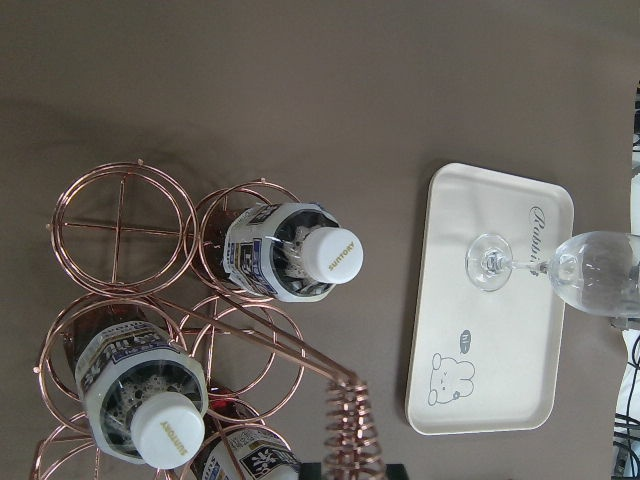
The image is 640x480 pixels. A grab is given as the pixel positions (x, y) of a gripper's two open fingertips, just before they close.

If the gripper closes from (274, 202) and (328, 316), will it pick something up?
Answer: Yes

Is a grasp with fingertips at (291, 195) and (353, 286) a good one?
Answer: Yes

